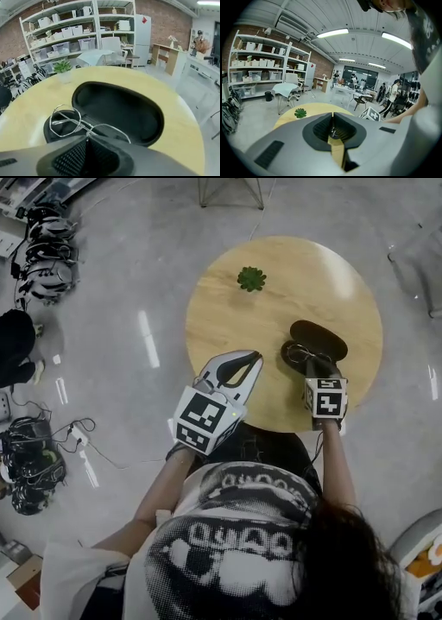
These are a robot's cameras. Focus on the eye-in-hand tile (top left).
Operator: Point (103, 38) closer than point (142, 88)? Answer yes or no.
Robot: no
Operator: depth from camera for point (135, 72)
Roughly is fine. Answer in a sentence.
Robot: Relative to the camera, point (135, 72) sits at a depth of 35 centimeters.
Operator: Check whether the distance from the camera to point (24, 84) is below 60 centimeters. Answer yes or no.
Robot: no
Operator: Guess how far point (135, 76) is from the lens. Roughly is fine. Answer in a sentence.
Robot: The distance between the lens and point (135, 76) is 33 centimeters.
